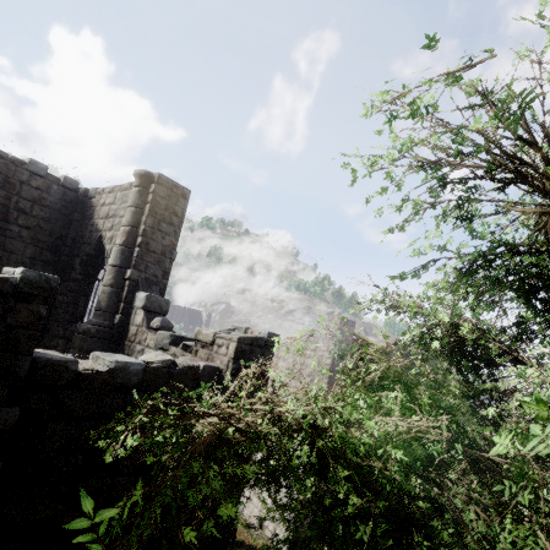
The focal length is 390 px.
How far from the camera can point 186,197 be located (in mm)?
12660

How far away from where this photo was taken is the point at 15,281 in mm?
4960

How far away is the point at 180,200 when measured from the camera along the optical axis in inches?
491

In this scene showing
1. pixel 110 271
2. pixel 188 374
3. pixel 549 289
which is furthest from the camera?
pixel 110 271

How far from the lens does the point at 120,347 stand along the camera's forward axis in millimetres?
11035

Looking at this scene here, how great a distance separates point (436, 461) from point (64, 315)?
43.6 ft

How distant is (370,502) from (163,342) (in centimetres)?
753

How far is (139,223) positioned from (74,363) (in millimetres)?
6561

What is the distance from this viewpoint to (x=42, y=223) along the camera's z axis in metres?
14.1

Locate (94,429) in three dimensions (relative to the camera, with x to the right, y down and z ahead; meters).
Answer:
(-2.89, 2.49, 6.24)

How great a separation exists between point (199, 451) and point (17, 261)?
536 inches

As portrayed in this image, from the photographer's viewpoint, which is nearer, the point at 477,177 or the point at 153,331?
the point at 477,177

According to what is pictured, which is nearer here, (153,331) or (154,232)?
(153,331)

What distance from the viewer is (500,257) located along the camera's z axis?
283 cm

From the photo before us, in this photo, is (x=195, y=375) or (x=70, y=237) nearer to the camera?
(x=195, y=375)

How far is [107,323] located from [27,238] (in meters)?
5.42

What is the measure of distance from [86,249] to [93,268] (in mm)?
723

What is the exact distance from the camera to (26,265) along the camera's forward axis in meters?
13.7

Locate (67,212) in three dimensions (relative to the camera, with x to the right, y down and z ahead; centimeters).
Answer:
(-769, -231, 1471)

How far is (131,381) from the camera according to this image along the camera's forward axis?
6.66 metres

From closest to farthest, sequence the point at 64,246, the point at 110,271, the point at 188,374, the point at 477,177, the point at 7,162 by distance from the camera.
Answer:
the point at 477,177, the point at 188,374, the point at 110,271, the point at 7,162, the point at 64,246

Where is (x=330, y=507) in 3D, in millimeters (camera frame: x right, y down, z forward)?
(465, 1964, 3237)

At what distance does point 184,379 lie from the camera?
749cm
